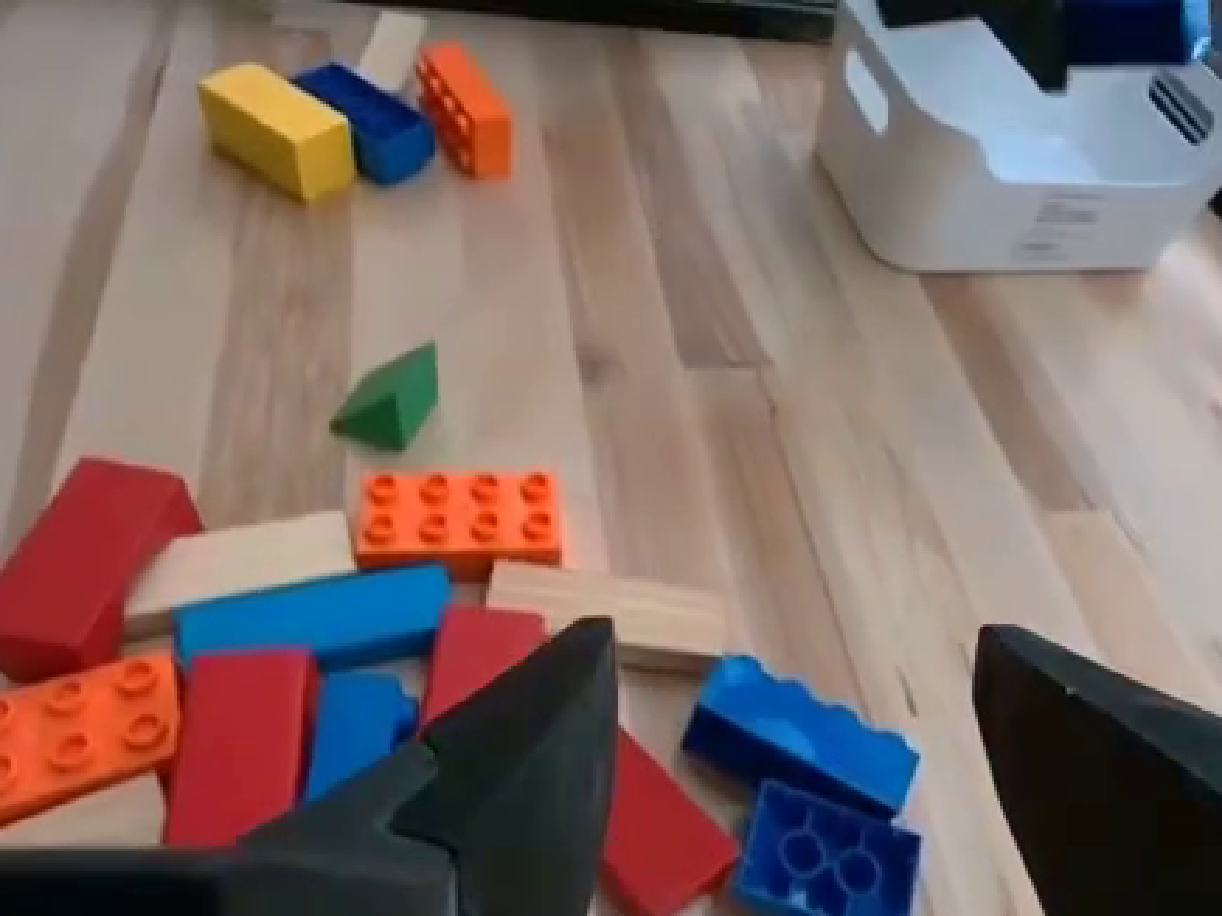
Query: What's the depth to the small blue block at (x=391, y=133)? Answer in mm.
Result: 412
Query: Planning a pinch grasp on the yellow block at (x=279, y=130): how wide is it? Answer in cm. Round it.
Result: 4
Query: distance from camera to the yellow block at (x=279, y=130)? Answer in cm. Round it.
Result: 38
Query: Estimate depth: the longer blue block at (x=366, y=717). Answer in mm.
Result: 237
